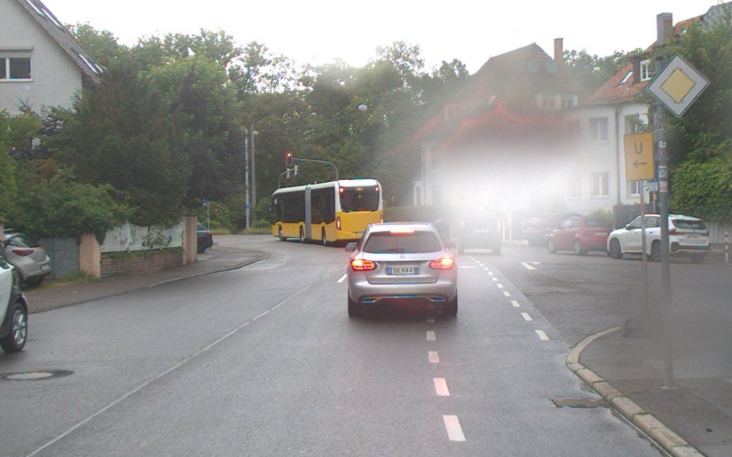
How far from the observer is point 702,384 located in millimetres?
9460

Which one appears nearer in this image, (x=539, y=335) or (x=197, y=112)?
(x=539, y=335)

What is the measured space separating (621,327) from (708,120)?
28916 mm

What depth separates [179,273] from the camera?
108 feet

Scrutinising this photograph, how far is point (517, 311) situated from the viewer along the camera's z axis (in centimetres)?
1688

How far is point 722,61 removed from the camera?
1583 inches

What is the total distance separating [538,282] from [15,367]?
14.1 m

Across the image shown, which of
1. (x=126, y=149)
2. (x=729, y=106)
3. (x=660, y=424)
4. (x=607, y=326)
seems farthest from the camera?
(x=729, y=106)

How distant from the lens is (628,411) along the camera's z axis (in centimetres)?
845

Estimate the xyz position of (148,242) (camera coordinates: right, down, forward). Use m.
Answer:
(-7.07, 0.45, 32.64)

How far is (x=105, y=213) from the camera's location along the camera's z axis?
28862mm

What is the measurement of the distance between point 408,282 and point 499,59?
63937 mm

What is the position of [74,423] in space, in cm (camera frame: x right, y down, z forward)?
(-227, 145, 786)

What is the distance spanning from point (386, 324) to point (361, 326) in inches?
15.5

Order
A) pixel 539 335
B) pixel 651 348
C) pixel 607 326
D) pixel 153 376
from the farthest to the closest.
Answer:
pixel 607 326
pixel 539 335
pixel 651 348
pixel 153 376

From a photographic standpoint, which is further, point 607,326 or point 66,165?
point 66,165

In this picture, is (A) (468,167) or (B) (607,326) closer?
(B) (607,326)

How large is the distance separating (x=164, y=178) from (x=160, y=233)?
259cm

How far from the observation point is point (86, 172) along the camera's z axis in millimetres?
32744

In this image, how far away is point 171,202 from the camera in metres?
32.7

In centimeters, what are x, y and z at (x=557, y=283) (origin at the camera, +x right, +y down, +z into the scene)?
(445, 121, 2295)

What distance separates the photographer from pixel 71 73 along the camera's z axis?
136 ft

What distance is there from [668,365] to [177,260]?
26.3 m
